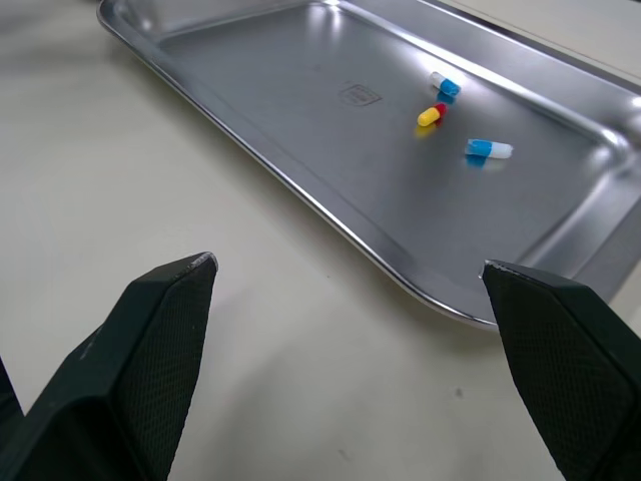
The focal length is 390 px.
[INFO] range to the surface at (393, 114): 22 cm.
[INFO] the surface at (565, 400) vs the surface at (454, 309) farther: The surface at (454, 309).
[INFO] range to the surface at (251, 94): 22 cm.
[INFO] depth reading for the surface at (102, 336): 6 cm.
[INFO] sensor-to-surface at (552, 449) distance: 7 cm.
[INFO] dist the surface at (552, 449) to the surface at (565, 400): 1 cm.
